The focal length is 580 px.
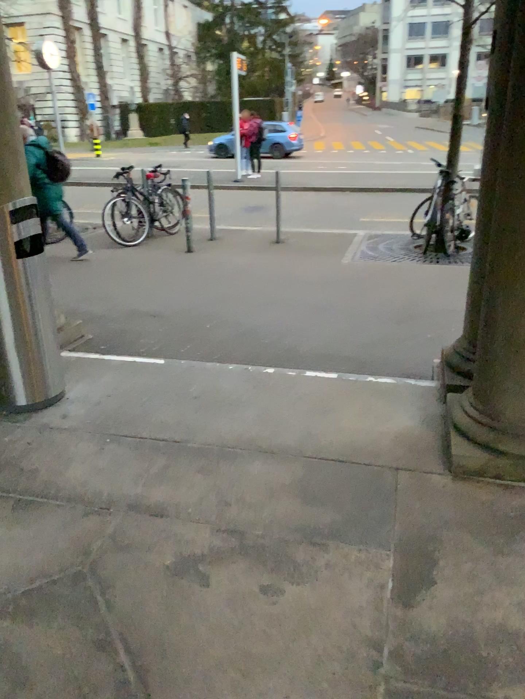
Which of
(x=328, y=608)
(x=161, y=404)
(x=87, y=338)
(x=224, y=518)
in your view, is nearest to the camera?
(x=328, y=608)

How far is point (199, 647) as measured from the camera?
162cm

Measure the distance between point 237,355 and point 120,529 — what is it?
83.4 inches

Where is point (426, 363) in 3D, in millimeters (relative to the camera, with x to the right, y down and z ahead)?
(1108, 143, 3889)

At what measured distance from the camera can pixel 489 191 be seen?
2621 millimetres

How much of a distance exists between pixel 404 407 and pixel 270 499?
1033 mm

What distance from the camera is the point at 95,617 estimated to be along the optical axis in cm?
172

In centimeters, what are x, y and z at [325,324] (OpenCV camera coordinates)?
(52, -14, 469)

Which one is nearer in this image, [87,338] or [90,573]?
[90,573]

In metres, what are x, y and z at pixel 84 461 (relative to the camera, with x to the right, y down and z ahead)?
(-0.77, 0.52, 2.53)

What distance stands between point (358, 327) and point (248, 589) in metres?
3.05

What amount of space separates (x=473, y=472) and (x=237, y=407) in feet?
3.95

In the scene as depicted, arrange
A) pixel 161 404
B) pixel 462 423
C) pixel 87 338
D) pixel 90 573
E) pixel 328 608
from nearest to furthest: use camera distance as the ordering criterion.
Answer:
pixel 328 608
pixel 90 573
pixel 462 423
pixel 161 404
pixel 87 338

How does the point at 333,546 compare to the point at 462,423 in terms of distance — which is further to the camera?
the point at 462,423

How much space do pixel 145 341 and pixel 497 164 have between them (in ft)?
9.00

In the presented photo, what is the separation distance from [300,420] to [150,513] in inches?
37.5

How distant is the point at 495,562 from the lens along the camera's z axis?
6.25 ft

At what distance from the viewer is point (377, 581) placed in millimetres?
1833

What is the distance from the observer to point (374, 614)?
1713 millimetres

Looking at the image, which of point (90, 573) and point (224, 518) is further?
point (224, 518)

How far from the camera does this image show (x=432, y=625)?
5.49 feet

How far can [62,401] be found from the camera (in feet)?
10.2

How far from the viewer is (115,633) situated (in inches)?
65.5
